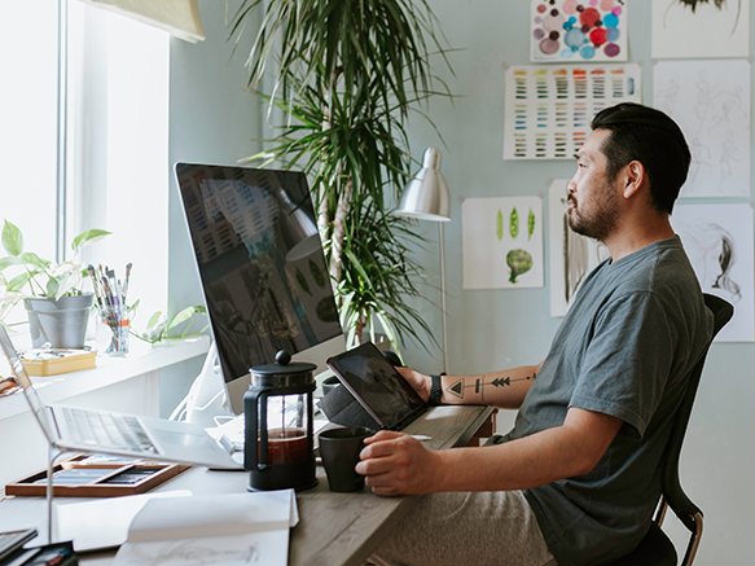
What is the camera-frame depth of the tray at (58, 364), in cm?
165.0
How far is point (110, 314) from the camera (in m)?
1.895
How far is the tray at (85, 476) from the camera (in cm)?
105.3
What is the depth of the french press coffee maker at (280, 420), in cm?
101.4
